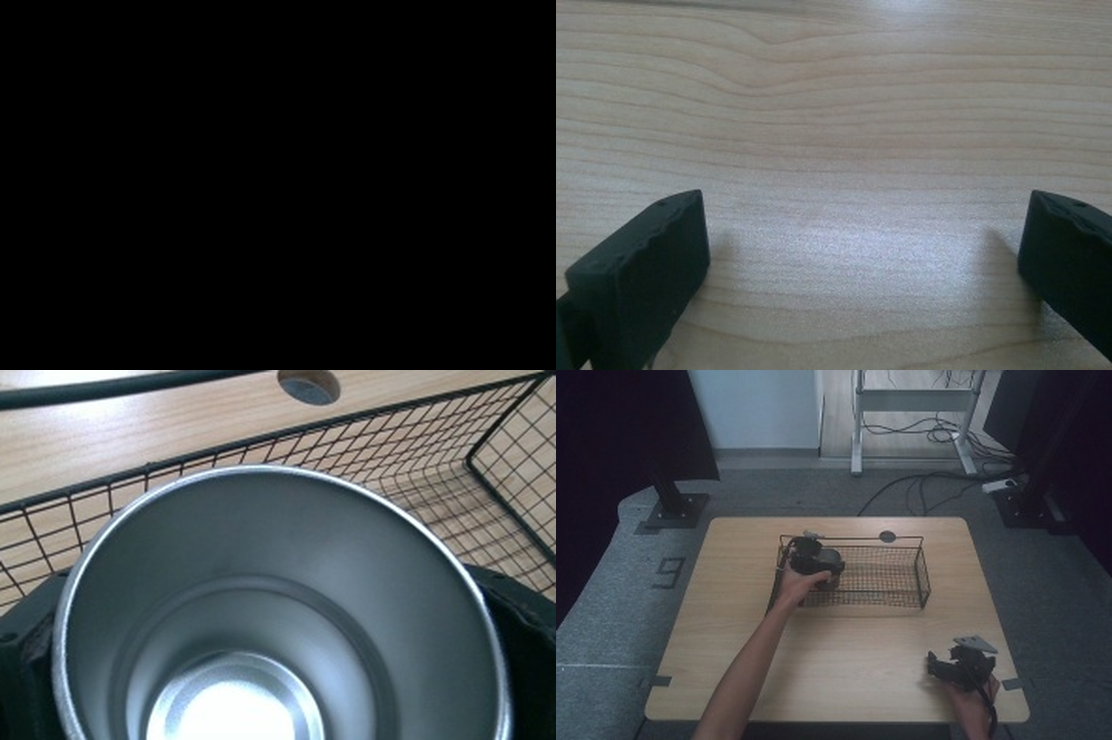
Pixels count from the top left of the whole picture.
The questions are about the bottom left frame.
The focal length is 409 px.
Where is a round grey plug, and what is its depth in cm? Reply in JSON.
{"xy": [308, 384], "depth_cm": 30.8}
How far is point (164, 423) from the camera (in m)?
0.252
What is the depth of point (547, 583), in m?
0.256
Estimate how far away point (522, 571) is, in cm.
25.5
